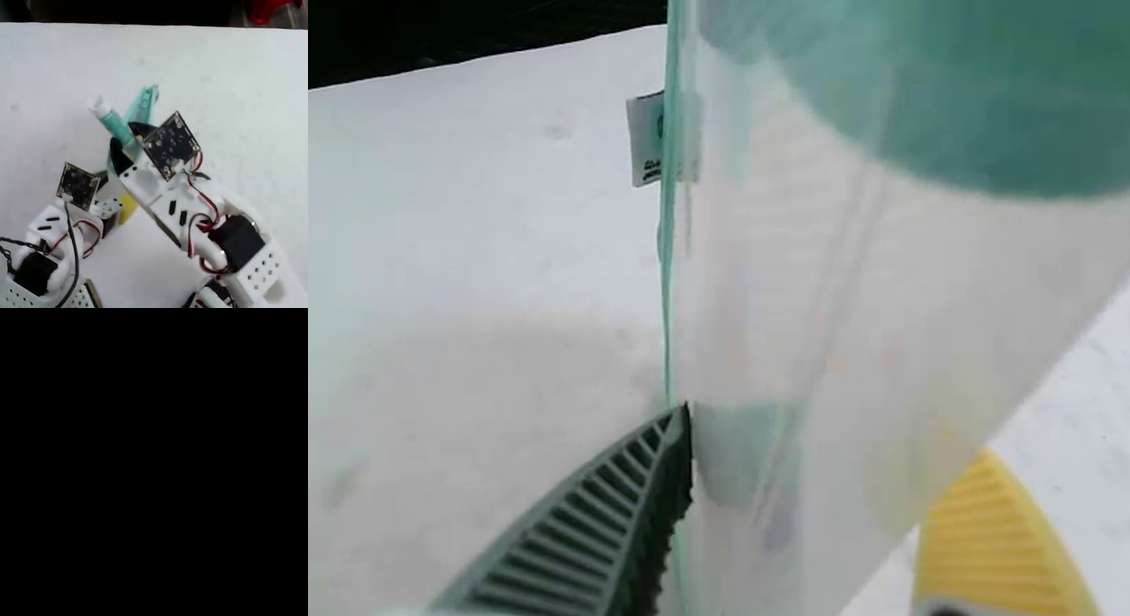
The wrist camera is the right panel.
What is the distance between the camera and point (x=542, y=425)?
25.4 cm
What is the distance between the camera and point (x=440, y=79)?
42.1 cm
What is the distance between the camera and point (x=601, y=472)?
10.5 cm
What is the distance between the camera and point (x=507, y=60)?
43.8 cm
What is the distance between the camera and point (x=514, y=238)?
32.6 cm
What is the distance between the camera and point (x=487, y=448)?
24.8 cm
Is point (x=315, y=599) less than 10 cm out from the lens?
no
